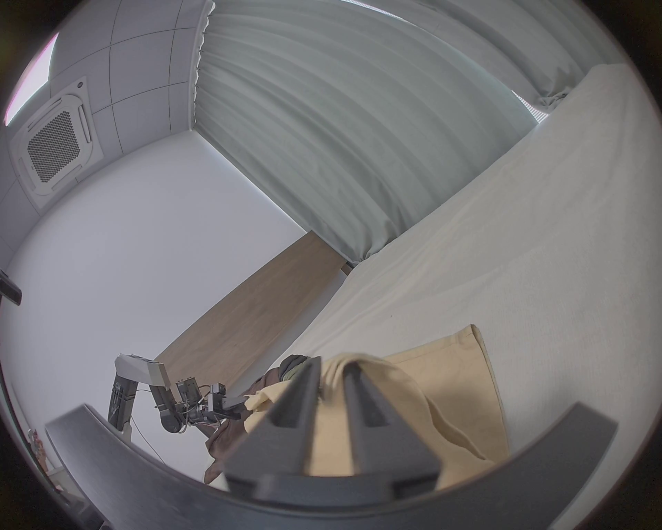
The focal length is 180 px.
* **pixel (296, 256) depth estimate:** 1298 mm
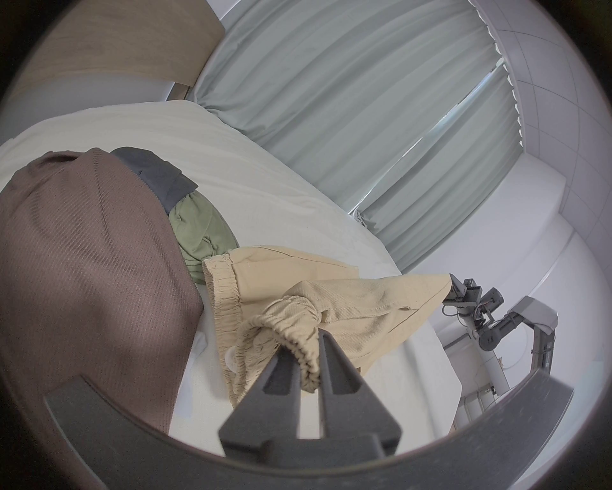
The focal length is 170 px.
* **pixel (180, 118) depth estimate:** 418 mm
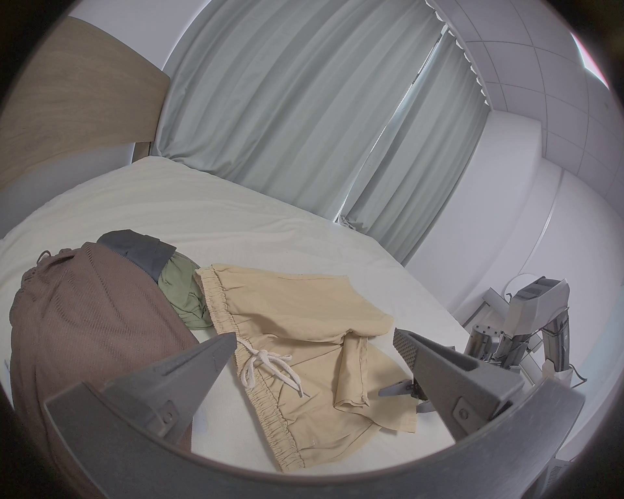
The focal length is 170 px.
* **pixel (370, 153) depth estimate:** 1186 mm
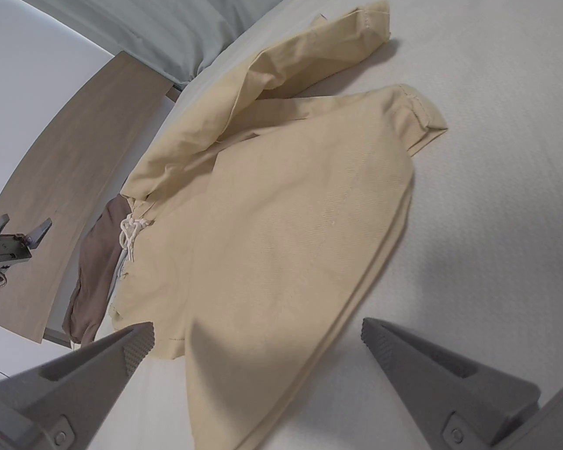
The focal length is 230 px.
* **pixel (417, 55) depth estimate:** 116 mm
